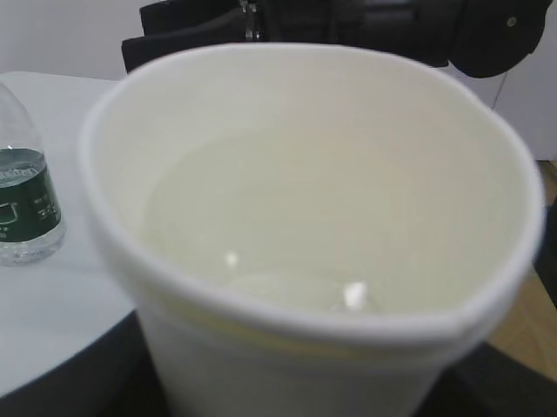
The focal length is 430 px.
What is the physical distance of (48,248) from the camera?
0.350 m

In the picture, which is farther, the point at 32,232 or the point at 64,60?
the point at 64,60

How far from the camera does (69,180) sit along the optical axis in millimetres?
439

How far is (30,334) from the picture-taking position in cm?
29.9

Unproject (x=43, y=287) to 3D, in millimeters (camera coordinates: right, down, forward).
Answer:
(-180, 71, 332)

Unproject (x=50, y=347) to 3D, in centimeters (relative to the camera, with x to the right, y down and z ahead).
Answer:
(-15.3, 10.4, 29.1)

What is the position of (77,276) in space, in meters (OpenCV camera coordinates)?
(-0.158, 0.065, 0.341)

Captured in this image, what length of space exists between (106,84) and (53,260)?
36.5 centimetres

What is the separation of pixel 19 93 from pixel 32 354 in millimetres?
437

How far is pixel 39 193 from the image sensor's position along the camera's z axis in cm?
31.2

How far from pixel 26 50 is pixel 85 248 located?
22.49 inches

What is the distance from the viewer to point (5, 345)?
292 mm

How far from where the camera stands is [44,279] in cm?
33.8

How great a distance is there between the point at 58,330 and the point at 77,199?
15.1 cm

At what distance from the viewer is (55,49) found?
769 mm

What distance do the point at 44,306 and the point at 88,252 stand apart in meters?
0.056

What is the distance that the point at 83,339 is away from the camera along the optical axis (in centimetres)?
29.6

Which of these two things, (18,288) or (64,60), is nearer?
(18,288)

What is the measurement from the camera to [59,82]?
24.88 inches

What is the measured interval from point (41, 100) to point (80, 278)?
1.138 feet
